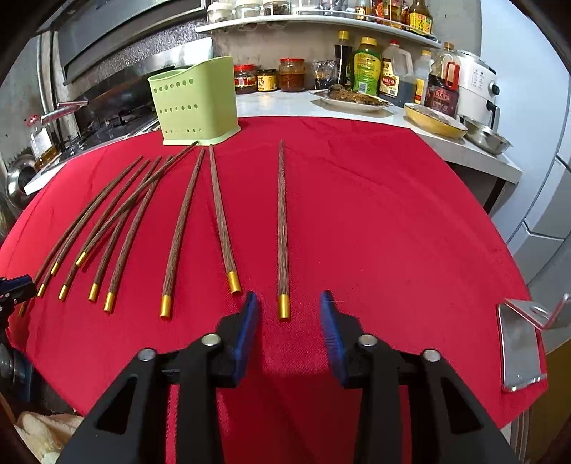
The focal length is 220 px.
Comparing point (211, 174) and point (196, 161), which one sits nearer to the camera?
point (211, 174)

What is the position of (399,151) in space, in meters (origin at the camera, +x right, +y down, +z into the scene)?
(0.171, -0.142, 0.284)

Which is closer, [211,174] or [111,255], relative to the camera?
[111,255]

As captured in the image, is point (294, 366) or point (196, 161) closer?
point (294, 366)

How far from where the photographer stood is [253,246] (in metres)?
0.165

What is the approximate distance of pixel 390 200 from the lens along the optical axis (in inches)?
7.96

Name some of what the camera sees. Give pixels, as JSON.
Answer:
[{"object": "metal bracket", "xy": [521, 342]}, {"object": "condiment shelf", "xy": [321, 18]}]

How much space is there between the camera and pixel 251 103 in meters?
0.520

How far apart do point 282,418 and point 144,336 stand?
0.101 m

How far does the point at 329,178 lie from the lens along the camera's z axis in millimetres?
225

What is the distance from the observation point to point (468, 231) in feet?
0.566

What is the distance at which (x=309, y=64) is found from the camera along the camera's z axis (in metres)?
0.596

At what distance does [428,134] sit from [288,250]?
473 millimetres

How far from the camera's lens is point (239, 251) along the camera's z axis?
0.533ft

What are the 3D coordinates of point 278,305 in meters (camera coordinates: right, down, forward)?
(-0.005, 0.038, 0.132)

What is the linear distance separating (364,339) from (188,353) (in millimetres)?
64

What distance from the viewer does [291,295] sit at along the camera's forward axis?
138mm

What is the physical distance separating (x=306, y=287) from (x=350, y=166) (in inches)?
6.75
